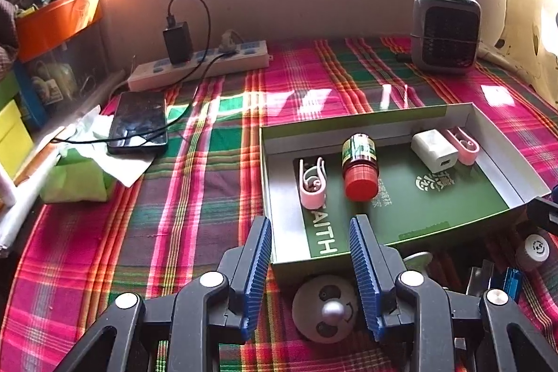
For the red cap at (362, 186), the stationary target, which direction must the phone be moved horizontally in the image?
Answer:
right
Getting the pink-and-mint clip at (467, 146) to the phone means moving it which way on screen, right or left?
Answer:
left
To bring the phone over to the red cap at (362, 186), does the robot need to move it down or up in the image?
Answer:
down
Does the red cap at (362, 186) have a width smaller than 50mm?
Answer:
Yes.
